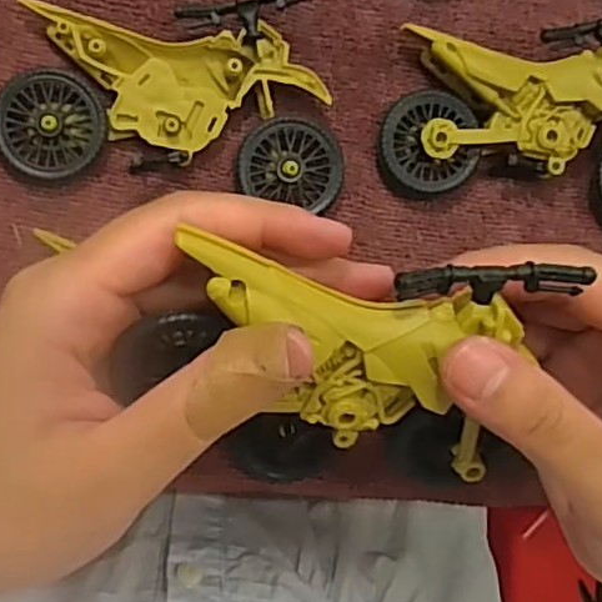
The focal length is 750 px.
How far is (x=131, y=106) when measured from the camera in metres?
0.252

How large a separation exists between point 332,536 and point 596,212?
0.662 ft

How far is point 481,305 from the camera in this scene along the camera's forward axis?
0.621 ft

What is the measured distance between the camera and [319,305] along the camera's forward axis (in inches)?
6.99

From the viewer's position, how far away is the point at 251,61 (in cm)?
25.9

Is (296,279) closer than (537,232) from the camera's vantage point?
Yes

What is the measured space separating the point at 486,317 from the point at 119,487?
0.096 meters

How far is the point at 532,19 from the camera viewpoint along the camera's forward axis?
0.289 meters

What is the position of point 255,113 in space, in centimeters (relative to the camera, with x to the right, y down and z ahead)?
(-1.6, -6.7, 26.4)

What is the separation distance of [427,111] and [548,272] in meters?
0.108

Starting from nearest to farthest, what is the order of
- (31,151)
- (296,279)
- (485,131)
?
(296,279), (31,151), (485,131)

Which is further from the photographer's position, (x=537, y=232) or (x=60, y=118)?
(x=537, y=232)

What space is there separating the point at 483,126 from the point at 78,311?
17.5 centimetres

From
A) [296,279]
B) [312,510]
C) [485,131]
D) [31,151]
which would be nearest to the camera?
[296,279]

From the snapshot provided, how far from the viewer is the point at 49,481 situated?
160mm

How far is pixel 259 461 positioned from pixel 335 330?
0.890ft

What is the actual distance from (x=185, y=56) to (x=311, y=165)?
0.191 ft

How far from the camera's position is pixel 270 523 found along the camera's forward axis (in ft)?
1.243

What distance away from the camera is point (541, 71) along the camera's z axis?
0.897ft

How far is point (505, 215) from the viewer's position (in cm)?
28.8

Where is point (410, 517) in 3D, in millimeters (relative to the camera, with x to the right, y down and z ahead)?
(61, 121, 429)

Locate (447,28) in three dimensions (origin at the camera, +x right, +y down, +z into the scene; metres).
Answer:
(0.055, -0.103, 0.283)

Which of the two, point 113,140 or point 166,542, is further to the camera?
point 166,542
